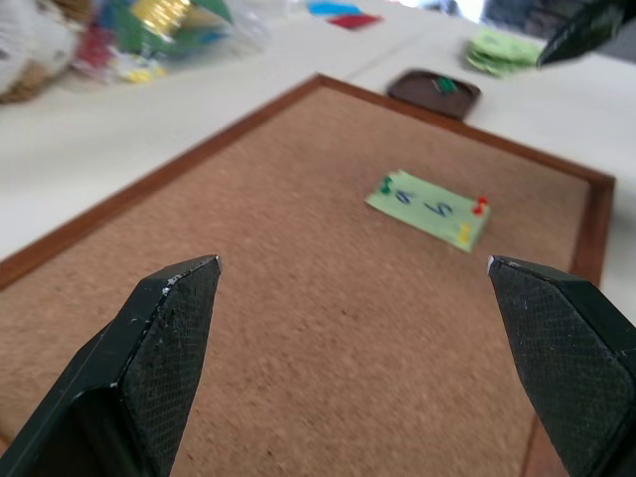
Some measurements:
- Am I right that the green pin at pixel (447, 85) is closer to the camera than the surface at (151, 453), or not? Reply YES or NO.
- NO
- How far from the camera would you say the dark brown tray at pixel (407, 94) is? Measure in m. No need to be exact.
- 0.39 m
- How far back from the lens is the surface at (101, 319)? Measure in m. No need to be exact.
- 0.21 m
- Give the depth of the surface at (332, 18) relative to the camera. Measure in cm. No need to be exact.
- 58 cm
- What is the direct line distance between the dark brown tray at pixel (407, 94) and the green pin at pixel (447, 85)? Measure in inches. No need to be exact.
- 2 in
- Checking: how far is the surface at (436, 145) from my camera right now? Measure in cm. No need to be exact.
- 35 cm
